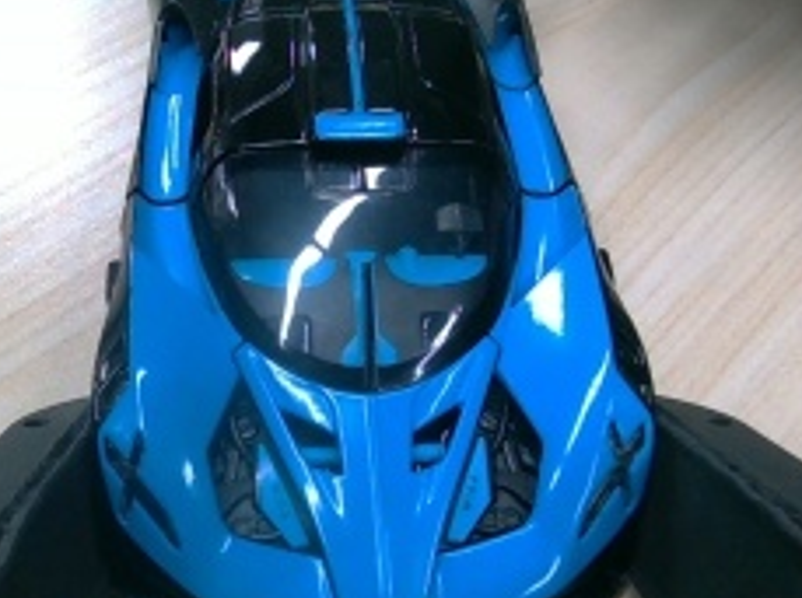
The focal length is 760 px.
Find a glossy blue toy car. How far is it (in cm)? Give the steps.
Location: (372, 372)
Edges: (103, 340), (639, 340)
Apparent span = 639 − 103 = 536 px
Actual span ≈ 6.1 cm
Depth = focal length × actual span ÷ apparent span = 760 × 6.1 ÷ 536 = 8.6 cm
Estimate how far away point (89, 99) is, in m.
0.153
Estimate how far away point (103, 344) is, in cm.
8.7
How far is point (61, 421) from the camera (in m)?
0.084
